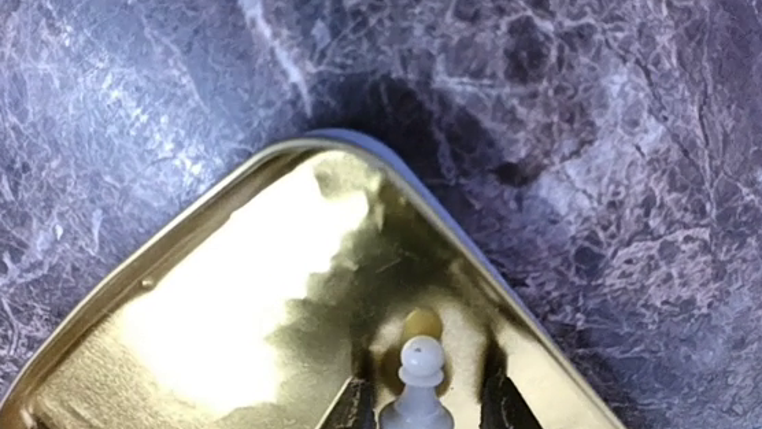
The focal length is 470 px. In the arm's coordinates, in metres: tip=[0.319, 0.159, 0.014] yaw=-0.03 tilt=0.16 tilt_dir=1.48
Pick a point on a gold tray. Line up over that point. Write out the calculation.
Gold tray: pixel (199, 370)
Spot straight below the gripper: (427, 398)
Error right in the picture ~ -0.052 m
Error up in the picture ~ 0.004 m
Picture right, in the arm's axes = (cos(yaw), sin(yaw)) = (cos(-0.03), sin(-0.03)) = (1.000, -0.030)
Picture up, in the arm's axes = (-sin(yaw), cos(yaw)) = (0.030, 1.000)
Move = error right * picture right + error up * picture up = -0.052 * (1.000, -0.030) + 0.004 * (0.030, 1.000) = (-0.052, 0.006) m
Goal = tip + move = (0.319, 0.159) + (-0.052, 0.006) = (0.267, 0.165) m
Length of the move = sqrt((-0.052)**2 + 0.006**2) = 0.052 m
Lined up to begin with (within 0.02 m)? 0.052 >= 0.02, so no
